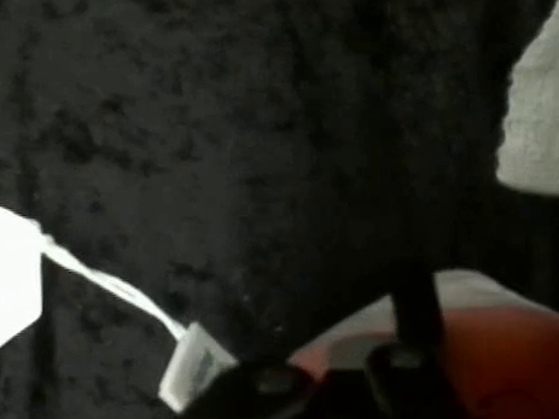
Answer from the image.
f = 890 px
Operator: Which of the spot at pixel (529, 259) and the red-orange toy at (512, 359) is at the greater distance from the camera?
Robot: spot at pixel (529, 259)
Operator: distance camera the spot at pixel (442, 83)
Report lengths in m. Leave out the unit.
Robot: 0.193
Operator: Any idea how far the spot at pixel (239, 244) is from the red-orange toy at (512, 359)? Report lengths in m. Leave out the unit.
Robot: 0.074
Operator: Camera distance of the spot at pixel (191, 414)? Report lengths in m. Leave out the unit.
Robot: 0.114
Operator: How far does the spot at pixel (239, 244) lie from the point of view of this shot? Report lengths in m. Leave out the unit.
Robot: 0.205
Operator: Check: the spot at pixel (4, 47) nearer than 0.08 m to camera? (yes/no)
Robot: no
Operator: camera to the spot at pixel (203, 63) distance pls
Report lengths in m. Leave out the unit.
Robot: 0.196
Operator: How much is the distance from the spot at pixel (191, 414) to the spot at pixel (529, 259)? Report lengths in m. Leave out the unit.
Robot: 0.112
